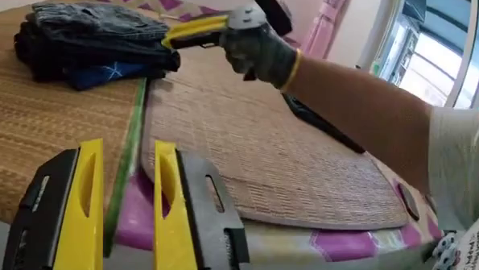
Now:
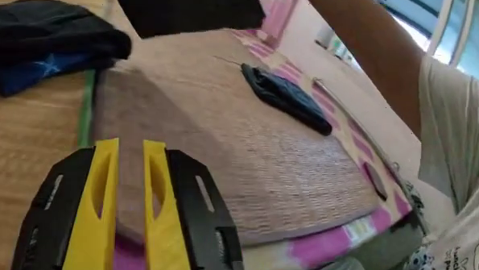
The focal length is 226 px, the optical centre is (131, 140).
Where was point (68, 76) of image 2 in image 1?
[128, 80]
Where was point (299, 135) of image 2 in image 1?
[332, 149]
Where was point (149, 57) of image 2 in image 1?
[195, 73]
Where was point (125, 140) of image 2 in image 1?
[168, 135]
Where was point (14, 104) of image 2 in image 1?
[82, 95]
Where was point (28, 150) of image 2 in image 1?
[93, 126]
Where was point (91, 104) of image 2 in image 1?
[143, 102]
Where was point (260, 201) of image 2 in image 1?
[286, 193]
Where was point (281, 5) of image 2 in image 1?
[323, 30]
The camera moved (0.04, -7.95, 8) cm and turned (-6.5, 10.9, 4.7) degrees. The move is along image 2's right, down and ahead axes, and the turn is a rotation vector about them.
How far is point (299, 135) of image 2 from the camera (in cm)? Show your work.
In image 1: (332, 149)
Lens distortion: too large to triangulate
Estimated depth ≈ 65.3 cm
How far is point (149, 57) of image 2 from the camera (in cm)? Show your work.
In image 1: (195, 73)
Lens distortion: small
Without the rotation = (195, 73) rotated by (6.5, -10.9, -4.7) degrees = (145, 43)
Disparity in y = 43 - 57 = -14 px
Pixels from centre = 43 - 140 = -97 px
Depth = (focal length * move down - pixels from centre * move ahead) / disparity = (226 * (-7.95) - (-97) * 8) / (-14) = (-1796.7 - (-776)) / (-14) = -1020.7 / (-14) = 72.9 cm
